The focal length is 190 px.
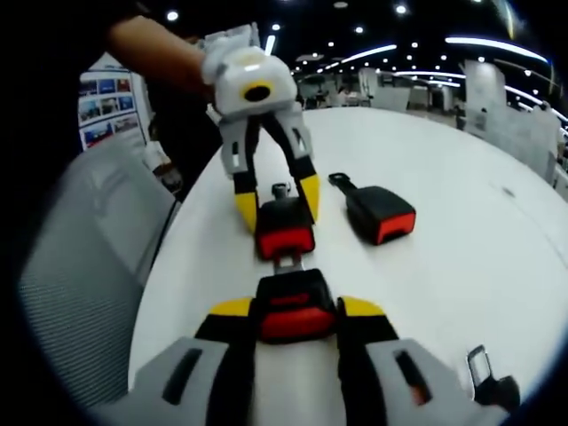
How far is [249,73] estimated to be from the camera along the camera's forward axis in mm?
113

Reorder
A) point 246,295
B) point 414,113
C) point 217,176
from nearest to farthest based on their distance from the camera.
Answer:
point 246,295 < point 217,176 < point 414,113

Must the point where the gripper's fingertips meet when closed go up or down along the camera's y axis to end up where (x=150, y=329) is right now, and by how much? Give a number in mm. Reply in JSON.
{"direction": "down", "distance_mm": 41}

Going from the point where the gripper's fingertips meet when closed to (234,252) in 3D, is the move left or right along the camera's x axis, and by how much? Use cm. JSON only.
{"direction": "left", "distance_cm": 6.1}

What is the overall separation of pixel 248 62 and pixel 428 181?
299 millimetres

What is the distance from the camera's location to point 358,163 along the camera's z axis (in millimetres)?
324

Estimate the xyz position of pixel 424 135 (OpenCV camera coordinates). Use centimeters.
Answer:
(45.7, -27.8, 46.8)

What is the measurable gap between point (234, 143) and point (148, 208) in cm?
19.6

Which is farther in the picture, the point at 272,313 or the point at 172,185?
the point at 172,185

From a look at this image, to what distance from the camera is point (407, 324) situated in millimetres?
96

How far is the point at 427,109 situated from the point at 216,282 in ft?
20.623

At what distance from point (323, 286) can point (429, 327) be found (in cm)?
8.9

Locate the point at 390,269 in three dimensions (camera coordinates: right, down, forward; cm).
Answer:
(8.6, 4.4, 13.8)

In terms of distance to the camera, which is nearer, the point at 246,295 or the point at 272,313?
the point at 272,313

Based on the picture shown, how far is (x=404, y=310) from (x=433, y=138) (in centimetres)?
61.3

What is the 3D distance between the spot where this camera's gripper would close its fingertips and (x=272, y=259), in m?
0.050

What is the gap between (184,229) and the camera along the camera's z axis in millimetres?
237

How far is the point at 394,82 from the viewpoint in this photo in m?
3.923

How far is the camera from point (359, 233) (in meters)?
0.179

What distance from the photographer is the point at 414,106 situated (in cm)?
398.3

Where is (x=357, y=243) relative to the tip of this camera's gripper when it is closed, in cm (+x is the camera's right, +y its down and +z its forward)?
(6.0, -3.7, 4.4)

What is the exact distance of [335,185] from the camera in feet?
0.870

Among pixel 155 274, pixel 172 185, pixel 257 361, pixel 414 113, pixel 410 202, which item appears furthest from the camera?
pixel 414 113

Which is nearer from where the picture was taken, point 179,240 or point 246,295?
point 246,295

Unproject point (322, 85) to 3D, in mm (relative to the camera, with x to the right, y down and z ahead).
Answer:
(1020, -4110, 4732)

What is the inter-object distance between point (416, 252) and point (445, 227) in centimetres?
6.3

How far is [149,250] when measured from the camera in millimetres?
214
